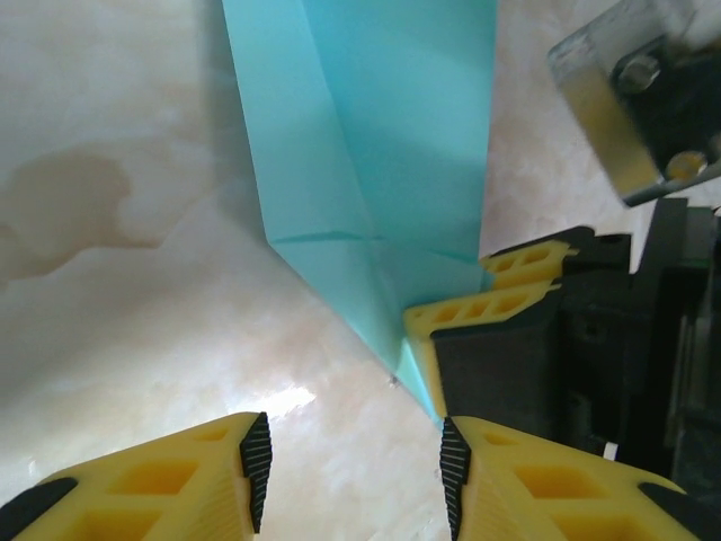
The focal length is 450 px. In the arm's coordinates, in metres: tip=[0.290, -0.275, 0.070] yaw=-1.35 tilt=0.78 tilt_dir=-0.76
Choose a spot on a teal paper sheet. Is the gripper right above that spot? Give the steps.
Teal paper sheet: pixel (366, 92)
Going straight down, the gripper lands at: (241, 376)
Error right in the image ≈ 0.038 m
Error up in the image ≈ 0.091 m
Image right, in the arm's axes = (cos(yaw), sin(yaw)) = (cos(-1.35), sin(-1.35)) = (0.219, -0.976)
Image up, in the arm's axes = (-sin(yaw), cos(yaw)) = (0.976, 0.219)
Move = error right × image right + error up × image up = 0.038 × (0.219, -0.976) + 0.091 × (0.976, 0.219) = (0.097, -0.017) m
Goal = tip + move = (0.290, -0.275) + (0.097, -0.017) = (0.387, -0.292) m
Length of the move = √(0.097² + (-0.017)²) = 0.098 m
Lined up (within 0.02 m)? 0.098 ≥ 0.02, so no
